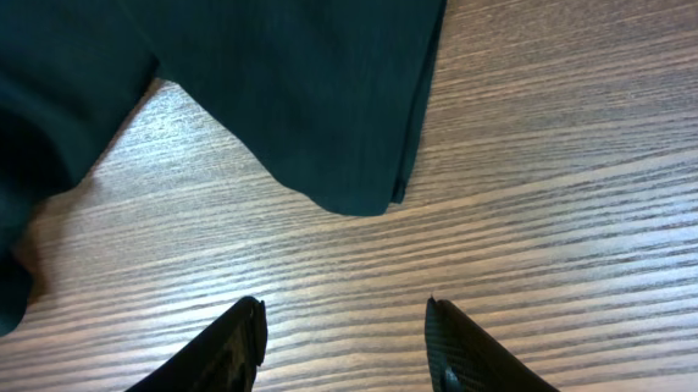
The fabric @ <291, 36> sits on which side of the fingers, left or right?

left

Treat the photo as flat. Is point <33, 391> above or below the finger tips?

below

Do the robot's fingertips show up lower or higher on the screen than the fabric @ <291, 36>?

lower

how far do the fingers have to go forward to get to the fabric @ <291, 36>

0.100 meters

